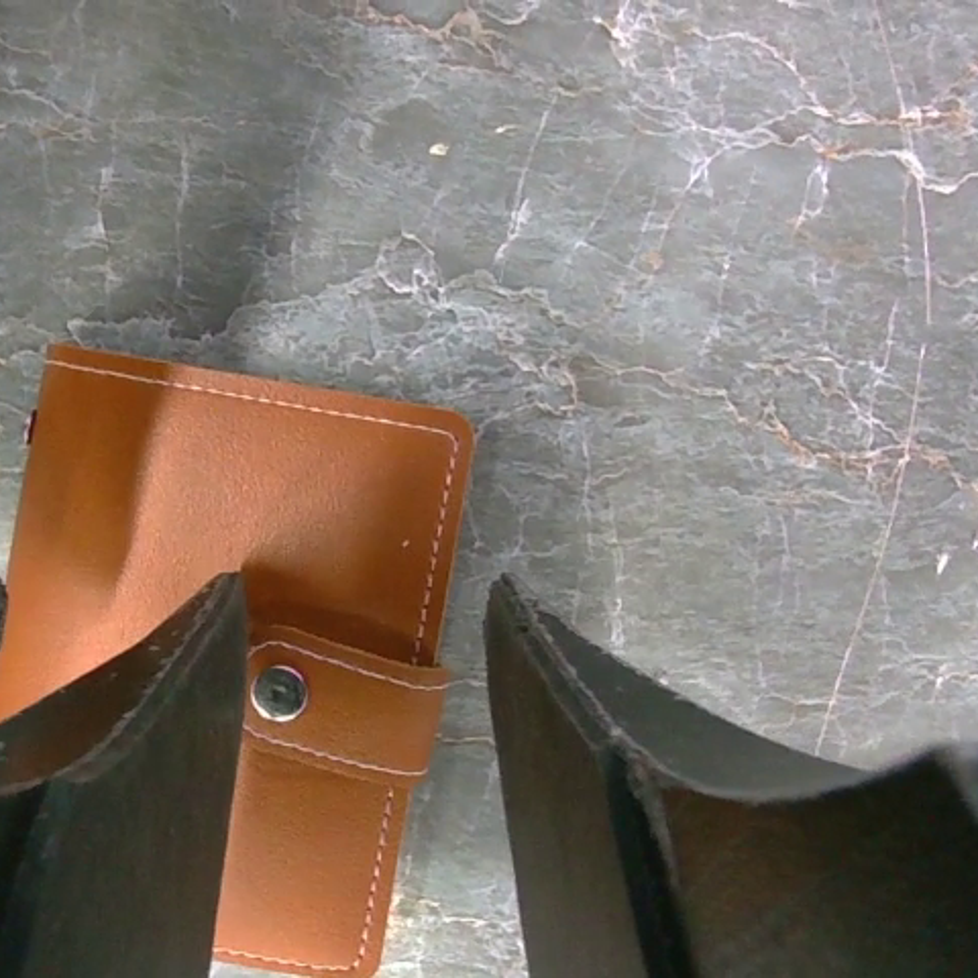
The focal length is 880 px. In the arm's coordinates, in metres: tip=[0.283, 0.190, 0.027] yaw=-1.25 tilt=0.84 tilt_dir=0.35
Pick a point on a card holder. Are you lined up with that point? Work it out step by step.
Card holder: at (210, 473)
Spot straight below the gripper: (367, 590)
Error right in the picture: about -0.027 m
Error up in the picture: about 0.020 m
Picture right, in the arm's axes = (cos(yaw), sin(yaw)) = (cos(-1.25), sin(-1.25)) = (0.315, -0.949)
Picture up, in the arm's axes = (-sin(yaw), cos(yaw)) = (0.949, 0.315)
Move = error right * picture right + error up * picture up = -0.027 * (0.315, -0.949) + 0.020 * (0.949, 0.315) = (0.010, 0.032) m
Goal = tip + move = (0.283, 0.190) + (0.010, 0.032) = (0.293, 0.222) m
Distance to move = sqrt(0.010^2 + 0.032^2) = 0.034 m
Lined up (within 0.02 m)? 0.034 >= 0.02, so no
